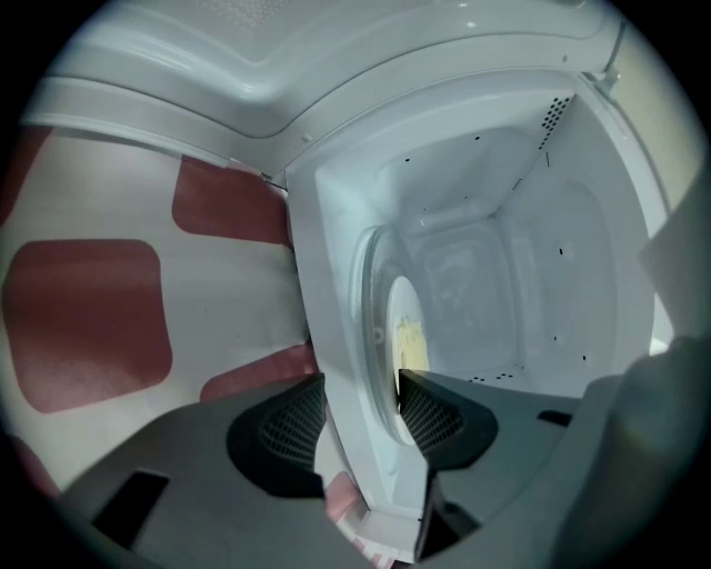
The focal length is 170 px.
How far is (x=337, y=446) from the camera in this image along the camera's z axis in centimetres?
11.8

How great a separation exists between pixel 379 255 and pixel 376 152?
7.8 cm

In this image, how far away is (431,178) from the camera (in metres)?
0.157

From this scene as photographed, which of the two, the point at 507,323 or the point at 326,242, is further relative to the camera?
the point at 507,323

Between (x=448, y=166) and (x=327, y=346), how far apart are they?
0.646ft

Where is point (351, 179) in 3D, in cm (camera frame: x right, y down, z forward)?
(-0.5, -8.1, 11.1)

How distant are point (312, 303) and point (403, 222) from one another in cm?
20.6

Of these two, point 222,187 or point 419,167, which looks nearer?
point 222,187

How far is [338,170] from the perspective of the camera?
3.85 inches

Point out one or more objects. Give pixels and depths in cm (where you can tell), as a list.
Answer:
- plate (402,298)
- turntable (371,322): 10.8 cm

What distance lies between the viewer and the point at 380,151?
0.087 m

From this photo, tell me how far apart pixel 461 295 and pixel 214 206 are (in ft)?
1.143

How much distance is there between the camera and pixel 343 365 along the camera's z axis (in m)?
0.093

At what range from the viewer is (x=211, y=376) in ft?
0.212

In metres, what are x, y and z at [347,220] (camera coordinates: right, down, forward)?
(-0.008, -0.050, 0.116)

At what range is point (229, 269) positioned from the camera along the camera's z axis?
0.084 m

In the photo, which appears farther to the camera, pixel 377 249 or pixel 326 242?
pixel 377 249

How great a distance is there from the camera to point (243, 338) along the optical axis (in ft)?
0.281
